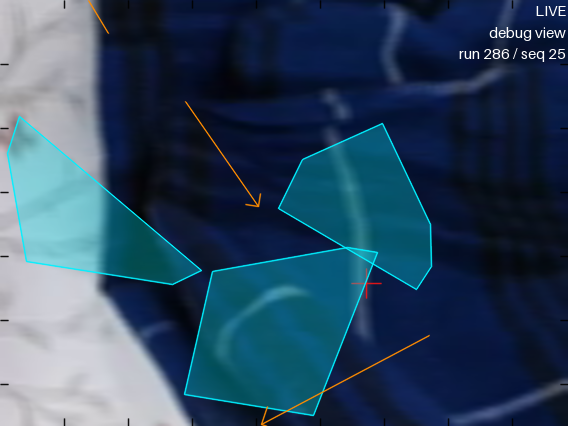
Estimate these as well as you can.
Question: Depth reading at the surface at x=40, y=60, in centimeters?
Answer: Approximately 20.8 cm.

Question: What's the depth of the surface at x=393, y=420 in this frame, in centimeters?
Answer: Approximately 11.7 cm.

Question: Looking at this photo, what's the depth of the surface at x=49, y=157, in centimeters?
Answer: Approximately 21.1 cm.

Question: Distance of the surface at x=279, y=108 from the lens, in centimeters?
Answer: Approximately 21.2 cm.

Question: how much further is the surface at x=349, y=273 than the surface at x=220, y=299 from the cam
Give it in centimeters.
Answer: Approximately 2.8 cm.

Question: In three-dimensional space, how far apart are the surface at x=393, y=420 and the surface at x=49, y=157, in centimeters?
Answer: Approximately 13.6 cm.

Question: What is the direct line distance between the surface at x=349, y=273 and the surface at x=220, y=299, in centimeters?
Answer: Approximately 4.1 cm.

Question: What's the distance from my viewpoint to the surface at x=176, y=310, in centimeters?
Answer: Approximately 19.2 cm.

